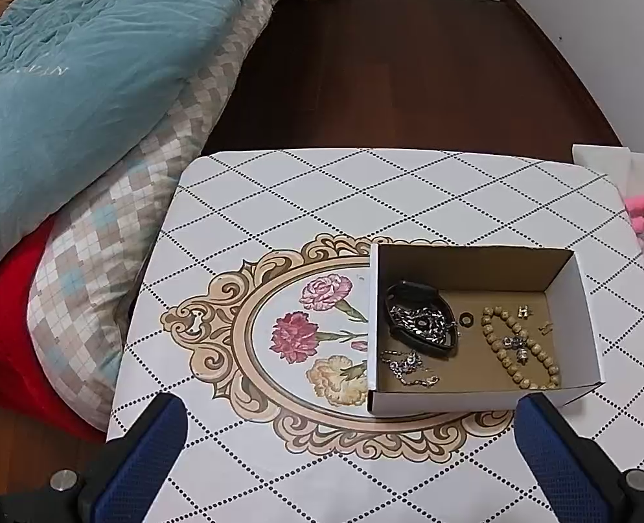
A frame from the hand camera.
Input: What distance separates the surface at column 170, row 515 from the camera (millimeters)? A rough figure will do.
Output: The camera is 270 millimetres from the surface at column 170, row 515.
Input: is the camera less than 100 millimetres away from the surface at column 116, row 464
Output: yep
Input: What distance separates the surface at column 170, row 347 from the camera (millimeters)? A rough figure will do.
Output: Looks like 356 millimetres.
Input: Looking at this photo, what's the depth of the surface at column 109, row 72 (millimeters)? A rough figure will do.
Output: Somewhere near 414 millimetres.
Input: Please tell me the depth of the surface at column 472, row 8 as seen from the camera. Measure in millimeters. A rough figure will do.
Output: About 1716 millimetres.
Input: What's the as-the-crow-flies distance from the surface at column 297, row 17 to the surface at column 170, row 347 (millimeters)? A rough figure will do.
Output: My estimate is 1864 millimetres.
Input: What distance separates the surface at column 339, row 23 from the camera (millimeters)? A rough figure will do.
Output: Around 1624 millimetres.
